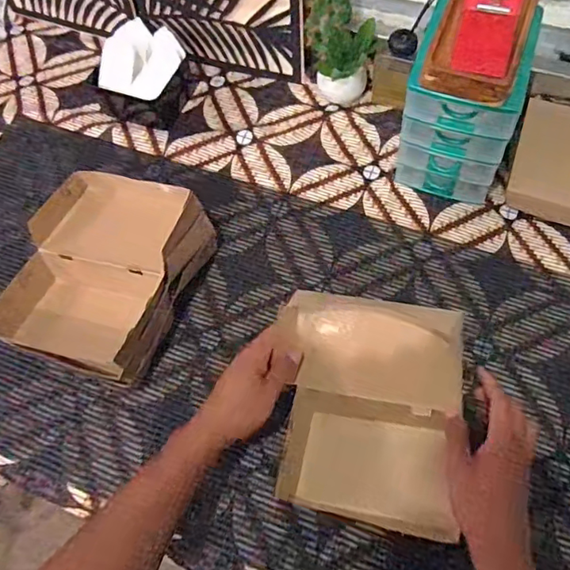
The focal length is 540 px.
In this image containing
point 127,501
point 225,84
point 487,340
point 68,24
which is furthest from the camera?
point 68,24

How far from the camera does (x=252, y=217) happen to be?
0.779 meters

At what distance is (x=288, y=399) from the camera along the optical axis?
2.066 feet

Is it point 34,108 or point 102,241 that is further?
point 34,108

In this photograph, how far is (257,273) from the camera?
0.745 meters

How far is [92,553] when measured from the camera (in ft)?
1.544

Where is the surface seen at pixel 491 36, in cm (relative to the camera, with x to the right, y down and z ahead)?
(22.0, -26.3, 52.0)

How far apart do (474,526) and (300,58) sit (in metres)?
0.694

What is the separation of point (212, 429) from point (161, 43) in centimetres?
61.9

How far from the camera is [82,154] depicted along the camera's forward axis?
34.40 inches

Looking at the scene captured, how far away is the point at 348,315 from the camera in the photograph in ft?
1.957

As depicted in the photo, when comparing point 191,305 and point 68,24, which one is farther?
point 68,24

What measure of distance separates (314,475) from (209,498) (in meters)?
0.114

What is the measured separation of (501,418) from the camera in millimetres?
521

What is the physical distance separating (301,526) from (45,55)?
913mm

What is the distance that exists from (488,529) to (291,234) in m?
0.425

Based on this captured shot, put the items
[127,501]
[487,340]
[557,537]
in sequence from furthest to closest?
[487,340], [557,537], [127,501]

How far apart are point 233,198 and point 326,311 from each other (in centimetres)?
28.1

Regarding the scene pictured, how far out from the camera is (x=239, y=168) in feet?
2.705

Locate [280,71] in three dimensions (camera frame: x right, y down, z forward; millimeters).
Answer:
(-8, -370, 884)

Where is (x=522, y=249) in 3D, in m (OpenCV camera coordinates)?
(0.328, -0.051, 0.718)

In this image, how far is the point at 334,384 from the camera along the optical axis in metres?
0.626

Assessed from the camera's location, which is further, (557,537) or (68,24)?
(68,24)
